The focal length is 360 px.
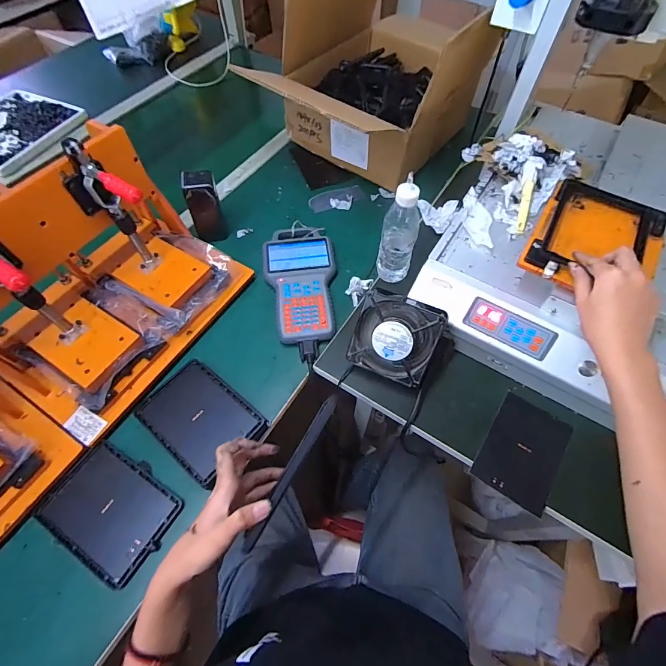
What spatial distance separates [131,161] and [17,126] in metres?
0.70

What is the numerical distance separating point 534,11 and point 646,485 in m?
0.69

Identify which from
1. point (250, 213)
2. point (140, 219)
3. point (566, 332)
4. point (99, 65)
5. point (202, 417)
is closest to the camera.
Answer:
point (566, 332)

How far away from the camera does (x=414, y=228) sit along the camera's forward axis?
1.923ft

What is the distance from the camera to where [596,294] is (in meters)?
0.39

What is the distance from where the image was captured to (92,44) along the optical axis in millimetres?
1127

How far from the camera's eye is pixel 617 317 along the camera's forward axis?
0.38 metres

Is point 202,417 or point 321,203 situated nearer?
point 202,417

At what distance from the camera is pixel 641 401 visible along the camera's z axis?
1.136 ft

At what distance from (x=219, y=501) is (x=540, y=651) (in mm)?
806

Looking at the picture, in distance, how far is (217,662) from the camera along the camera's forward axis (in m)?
0.42

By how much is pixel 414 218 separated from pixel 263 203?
0.38 meters

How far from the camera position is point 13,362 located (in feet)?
1.87

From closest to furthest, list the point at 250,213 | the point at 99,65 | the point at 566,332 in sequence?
the point at 566,332 < the point at 250,213 < the point at 99,65

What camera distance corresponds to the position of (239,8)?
3.607 ft

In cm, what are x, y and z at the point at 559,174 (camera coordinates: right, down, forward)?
(37.9, -26.6, 60.1)

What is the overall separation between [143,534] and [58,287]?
1.384 ft

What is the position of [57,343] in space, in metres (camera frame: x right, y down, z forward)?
(-0.415, 0.016, 0.540)

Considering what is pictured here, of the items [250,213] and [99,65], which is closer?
[250,213]

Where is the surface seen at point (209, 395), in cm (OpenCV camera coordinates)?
(-18.8, 9.5, 54.8)

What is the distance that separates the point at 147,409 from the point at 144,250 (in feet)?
0.85

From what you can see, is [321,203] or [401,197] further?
[321,203]

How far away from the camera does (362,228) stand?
76.9cm
